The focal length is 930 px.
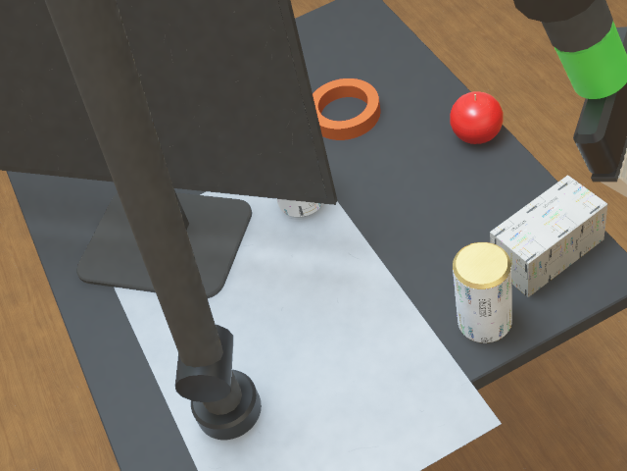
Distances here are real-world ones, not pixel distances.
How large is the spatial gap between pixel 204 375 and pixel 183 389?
0.126ft

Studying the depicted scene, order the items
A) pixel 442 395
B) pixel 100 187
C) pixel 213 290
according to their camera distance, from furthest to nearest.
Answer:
pixel 100 187
pixel 213 290
pixel 442 395

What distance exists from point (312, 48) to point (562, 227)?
58.5 centimetres

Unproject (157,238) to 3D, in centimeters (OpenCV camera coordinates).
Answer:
(-13.9, 0.3, 82.5)

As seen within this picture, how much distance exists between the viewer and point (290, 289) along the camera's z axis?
1.22 meters

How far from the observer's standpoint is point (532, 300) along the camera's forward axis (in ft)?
3.75

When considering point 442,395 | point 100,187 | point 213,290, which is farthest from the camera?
point 100,187

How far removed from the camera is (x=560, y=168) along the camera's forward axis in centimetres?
242.8

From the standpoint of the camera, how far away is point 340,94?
1.43 metres

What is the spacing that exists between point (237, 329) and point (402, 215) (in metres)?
0.27

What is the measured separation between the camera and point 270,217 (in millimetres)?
1303

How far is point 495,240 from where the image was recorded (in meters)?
1.13

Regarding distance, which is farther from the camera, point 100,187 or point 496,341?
point 100,187

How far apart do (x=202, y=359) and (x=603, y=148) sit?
0.49 m

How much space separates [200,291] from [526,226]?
0.43m

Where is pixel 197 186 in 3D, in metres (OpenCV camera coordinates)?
(-0.147, -0.061, 1.174)

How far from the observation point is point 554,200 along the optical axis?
3.753 feet

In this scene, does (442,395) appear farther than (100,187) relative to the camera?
No

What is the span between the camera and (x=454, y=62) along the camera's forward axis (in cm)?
275.4

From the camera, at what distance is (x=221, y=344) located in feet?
3.35

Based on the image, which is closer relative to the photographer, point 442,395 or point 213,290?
point 442,395

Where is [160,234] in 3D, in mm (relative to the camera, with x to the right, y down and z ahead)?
(-136, -1, 821)

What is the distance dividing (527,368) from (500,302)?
3.558ft
